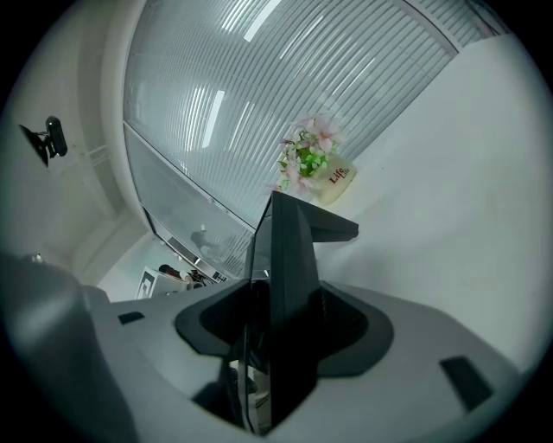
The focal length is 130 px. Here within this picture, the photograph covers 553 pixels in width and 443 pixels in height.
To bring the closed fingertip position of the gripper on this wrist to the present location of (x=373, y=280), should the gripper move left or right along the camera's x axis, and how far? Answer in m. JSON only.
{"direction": "right", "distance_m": 0.090}

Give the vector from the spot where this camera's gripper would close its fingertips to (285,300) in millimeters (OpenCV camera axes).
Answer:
(10, 5, -25)

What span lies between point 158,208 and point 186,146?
0.936 m

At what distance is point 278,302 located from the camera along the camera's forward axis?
0.080 m

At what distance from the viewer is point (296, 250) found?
4.04 inches

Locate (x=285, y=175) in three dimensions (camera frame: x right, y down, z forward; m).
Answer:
(0.011, -0.094, 0.289)

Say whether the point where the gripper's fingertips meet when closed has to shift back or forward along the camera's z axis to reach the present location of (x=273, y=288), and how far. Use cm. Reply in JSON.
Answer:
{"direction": "back", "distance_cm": 2.2}

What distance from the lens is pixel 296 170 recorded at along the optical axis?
0.785ft

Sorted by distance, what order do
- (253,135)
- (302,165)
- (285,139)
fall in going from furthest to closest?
(253,135)
(285,139)
(302,165)

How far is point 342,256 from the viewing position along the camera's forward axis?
0.154 metres

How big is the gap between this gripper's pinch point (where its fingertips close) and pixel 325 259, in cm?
10.4

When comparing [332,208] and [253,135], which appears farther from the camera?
[253,135]

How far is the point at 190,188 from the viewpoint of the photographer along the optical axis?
0.676 metres

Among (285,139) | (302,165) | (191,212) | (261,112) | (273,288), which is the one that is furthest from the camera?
(191,212)

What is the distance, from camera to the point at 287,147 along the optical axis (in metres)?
0.258

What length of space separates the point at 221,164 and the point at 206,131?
15.8 centimetres

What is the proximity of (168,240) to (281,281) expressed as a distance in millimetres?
2644

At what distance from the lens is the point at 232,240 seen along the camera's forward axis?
836 millimetres

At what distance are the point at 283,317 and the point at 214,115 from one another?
2.024 feet

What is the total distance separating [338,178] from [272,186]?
0.139 meters

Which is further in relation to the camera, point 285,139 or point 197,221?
point 197,221

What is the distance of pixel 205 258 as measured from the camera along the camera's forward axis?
125.4 centimetres

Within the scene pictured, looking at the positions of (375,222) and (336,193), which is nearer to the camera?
(375,222)

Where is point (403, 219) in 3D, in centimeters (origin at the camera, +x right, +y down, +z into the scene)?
(12.4, 0.3, 10.4)

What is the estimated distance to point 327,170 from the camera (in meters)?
0.256

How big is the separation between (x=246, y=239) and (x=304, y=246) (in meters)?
0.716

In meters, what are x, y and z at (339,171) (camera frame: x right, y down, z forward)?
(0.124, -0.095, 0.257)
